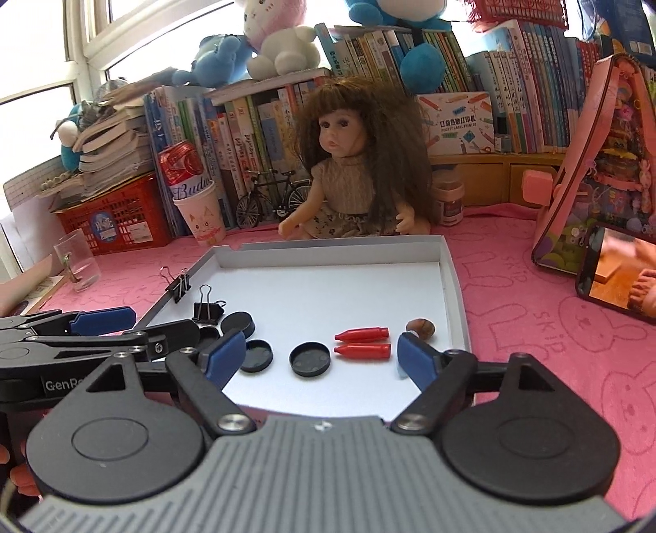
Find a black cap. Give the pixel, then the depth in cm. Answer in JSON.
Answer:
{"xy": [207, 333], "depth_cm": 28.3}

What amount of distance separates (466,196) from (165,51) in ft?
2.61

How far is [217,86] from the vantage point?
1.598 feet

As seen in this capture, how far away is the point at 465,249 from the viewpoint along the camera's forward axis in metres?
0.36

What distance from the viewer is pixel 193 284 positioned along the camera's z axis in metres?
0.36

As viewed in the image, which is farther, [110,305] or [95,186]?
[95,186]

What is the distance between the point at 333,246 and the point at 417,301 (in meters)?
0.12

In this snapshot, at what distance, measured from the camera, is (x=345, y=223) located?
1.426 feet

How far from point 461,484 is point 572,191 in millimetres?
318

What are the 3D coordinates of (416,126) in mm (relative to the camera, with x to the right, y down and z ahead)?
(116, -171, 349)

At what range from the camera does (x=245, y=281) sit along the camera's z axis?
1.236ft

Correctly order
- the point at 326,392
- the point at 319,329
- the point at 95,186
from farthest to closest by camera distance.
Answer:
the point at 95,186, the point at 319,329, the point at 326,392

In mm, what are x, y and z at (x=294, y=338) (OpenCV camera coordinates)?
(-28, 71, 275)

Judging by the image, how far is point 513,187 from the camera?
0.41 meters

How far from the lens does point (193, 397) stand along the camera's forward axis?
0.211 feet

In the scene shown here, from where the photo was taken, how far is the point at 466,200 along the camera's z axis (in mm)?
439

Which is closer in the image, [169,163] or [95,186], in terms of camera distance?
[169,163]

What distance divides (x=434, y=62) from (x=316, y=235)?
0.32 m
